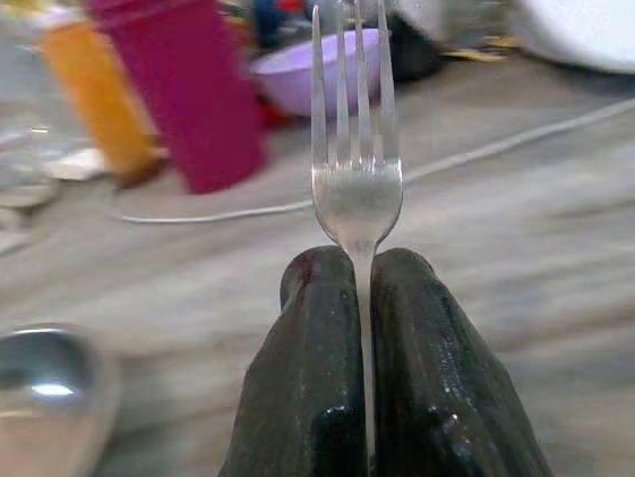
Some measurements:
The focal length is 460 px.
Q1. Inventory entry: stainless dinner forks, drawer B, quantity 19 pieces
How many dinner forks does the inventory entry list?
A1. 19 pieces

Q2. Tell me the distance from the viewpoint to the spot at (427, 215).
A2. 0.256 m

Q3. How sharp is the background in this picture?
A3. The background is noticeably blurry.

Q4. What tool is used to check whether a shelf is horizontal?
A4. A spirit level

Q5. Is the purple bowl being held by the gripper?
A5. No, the purple bowl is sitting in the background, away from the gripper.

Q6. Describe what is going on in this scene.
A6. Two dark gripper fingers hold a metal fork with its tines pointing away, above a grey streaked surface. Behind it are a magenta container, an orange item, a purple bowl and a pale cord, with other clutter around them. Part of a shiny, rounded metal object shows at the lower left.

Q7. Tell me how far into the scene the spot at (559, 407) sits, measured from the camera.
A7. 0.141 m

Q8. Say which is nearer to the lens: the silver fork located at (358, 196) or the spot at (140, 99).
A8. the silver fork located at (358, 196)

